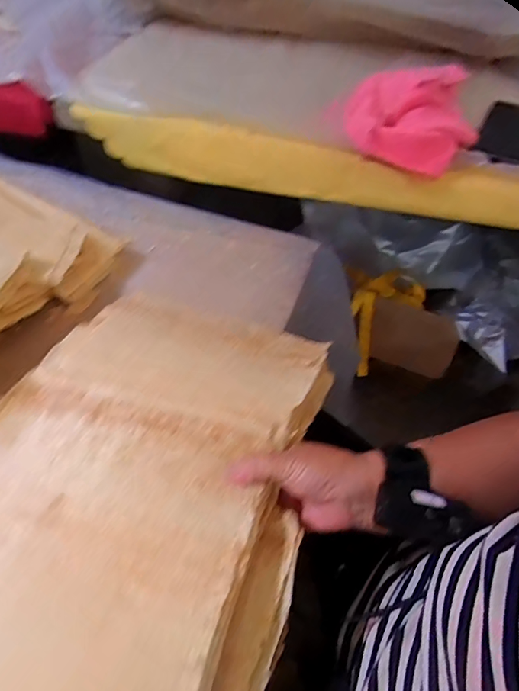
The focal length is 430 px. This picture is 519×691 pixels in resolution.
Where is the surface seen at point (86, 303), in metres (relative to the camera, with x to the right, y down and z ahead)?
(-0.232, -0.056, 0.584)

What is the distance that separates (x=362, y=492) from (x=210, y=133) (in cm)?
52.1

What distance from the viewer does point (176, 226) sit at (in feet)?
2.251

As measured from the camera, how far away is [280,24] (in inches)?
31.91

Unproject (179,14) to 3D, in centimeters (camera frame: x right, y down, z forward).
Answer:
(-13.8, -57.2, 75.0)

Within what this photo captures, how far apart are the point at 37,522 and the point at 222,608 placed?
0.173 m

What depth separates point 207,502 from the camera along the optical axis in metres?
0.381

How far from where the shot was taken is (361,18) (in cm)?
61.6

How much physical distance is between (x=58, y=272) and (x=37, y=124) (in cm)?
27.6

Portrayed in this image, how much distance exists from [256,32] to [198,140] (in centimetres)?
41.8

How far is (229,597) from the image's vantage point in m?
0.341

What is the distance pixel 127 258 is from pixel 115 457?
1.083ft

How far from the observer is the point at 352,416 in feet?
3.111

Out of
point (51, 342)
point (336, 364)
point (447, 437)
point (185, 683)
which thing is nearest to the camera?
point (185, 683)

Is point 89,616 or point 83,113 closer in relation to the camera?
point 89,616

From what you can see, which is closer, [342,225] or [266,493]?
[266,493]

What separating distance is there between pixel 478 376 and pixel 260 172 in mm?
744

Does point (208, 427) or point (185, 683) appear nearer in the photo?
point (185, 683)

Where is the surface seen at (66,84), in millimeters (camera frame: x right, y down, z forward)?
(-294, -399, 664)

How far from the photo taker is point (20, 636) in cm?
32.6

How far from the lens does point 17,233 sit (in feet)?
1.876

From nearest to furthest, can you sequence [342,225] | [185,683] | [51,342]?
[185,683]
[51,342]
[342,225]

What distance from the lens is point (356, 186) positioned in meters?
0.578
